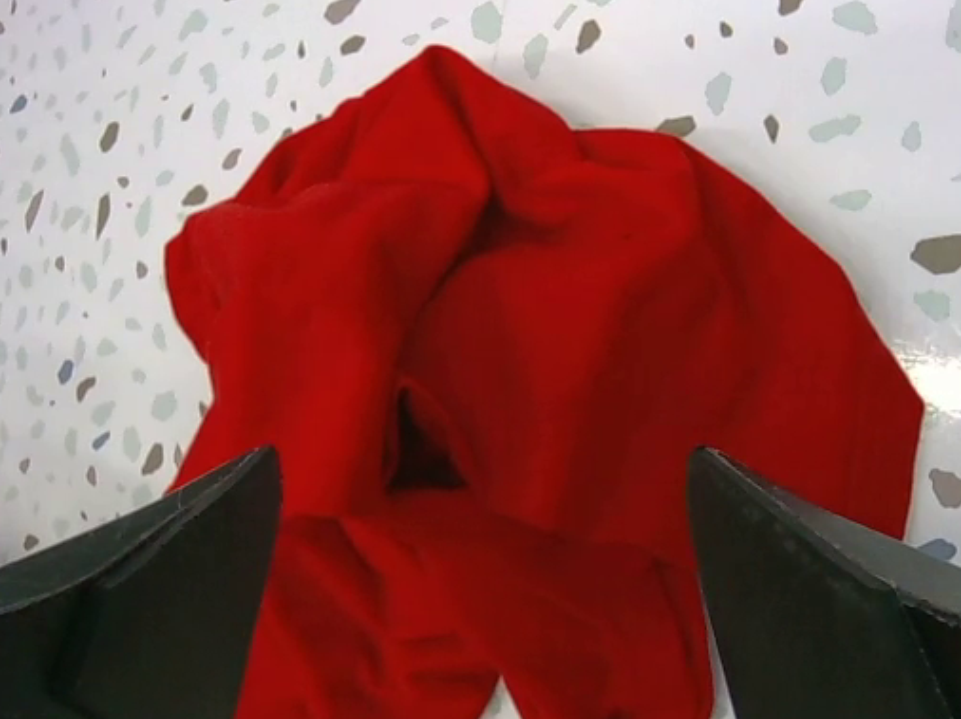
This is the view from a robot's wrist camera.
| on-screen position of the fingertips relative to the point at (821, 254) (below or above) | below |
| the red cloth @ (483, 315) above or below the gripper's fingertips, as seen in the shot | above |
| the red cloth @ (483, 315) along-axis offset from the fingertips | 2.5 in |
